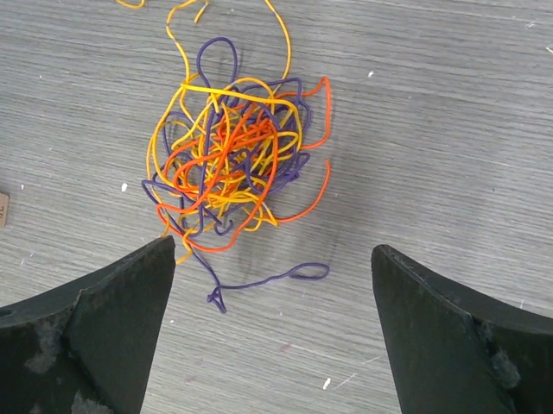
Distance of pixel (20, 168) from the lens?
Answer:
26.5 centimeters or so.
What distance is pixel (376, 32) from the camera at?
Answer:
I'd estimate 21.4 centimeters.
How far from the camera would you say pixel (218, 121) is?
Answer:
The camera is 21.4 centimeters from pixel (218, 121).
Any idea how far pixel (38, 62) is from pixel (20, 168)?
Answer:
It's about 7.5 centimeters.
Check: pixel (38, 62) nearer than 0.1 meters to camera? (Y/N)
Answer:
N
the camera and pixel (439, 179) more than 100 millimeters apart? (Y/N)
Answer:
Y
